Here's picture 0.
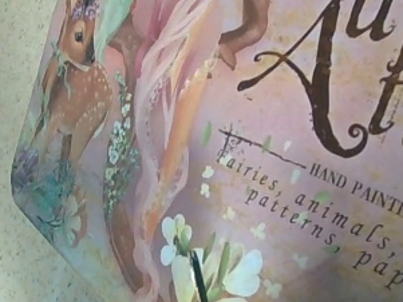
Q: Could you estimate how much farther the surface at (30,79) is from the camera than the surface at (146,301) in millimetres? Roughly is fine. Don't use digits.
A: three hundred nineteen millimetres
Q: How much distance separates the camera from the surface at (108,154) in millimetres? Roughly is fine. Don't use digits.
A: one hundred fifty-four millimetres
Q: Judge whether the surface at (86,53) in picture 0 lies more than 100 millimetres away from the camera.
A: yes
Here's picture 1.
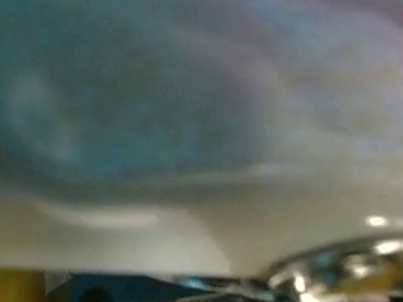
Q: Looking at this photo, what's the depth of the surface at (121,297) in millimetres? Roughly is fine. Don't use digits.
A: eighty-five millimetres
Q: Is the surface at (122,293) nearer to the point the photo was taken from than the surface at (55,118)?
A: no
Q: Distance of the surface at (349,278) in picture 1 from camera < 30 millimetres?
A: no
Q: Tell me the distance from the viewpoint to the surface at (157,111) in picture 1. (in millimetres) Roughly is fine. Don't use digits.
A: fifty-seven millimetres
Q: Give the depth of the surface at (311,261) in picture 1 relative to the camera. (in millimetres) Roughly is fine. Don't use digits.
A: sixty-five millimetres
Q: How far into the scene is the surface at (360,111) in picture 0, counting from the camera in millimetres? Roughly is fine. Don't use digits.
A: ninety-one millimetres
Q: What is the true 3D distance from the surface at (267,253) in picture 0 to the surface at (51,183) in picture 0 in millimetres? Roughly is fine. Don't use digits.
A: one hundred millimetres
